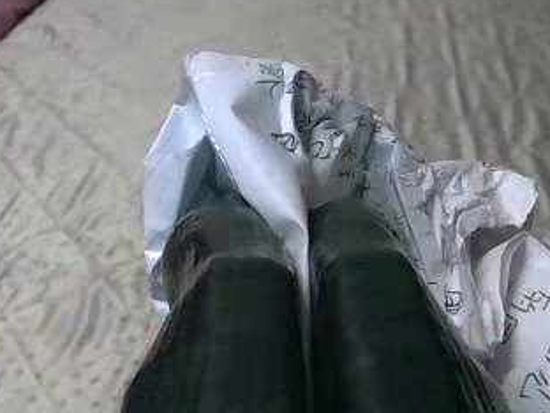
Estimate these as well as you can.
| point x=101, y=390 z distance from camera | 55.0 centimeters |
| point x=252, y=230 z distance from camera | 8.6 centimeters |
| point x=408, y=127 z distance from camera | 82.9 centimeters |
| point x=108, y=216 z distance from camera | 72.4 centimeters |
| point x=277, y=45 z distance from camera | 101.7 centimeters |
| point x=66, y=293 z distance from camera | 63.7 centimeters |
